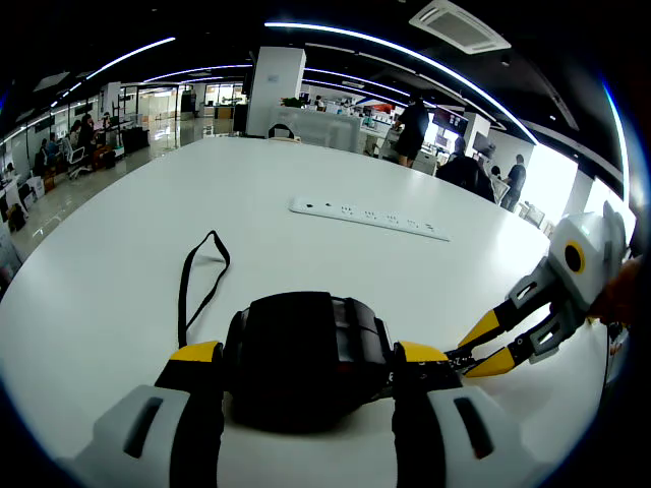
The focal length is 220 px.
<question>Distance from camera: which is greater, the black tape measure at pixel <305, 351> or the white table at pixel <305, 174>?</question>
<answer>white table</answer>
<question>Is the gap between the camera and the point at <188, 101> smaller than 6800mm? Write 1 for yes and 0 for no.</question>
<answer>1</answer>
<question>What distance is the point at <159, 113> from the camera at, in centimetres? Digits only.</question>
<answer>355.7</answer>
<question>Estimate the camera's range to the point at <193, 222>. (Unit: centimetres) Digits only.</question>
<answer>25.3</answer>
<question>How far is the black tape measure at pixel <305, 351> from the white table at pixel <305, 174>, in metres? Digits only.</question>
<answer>0.449</answer>
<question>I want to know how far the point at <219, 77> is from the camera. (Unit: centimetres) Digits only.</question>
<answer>406.7</answer>
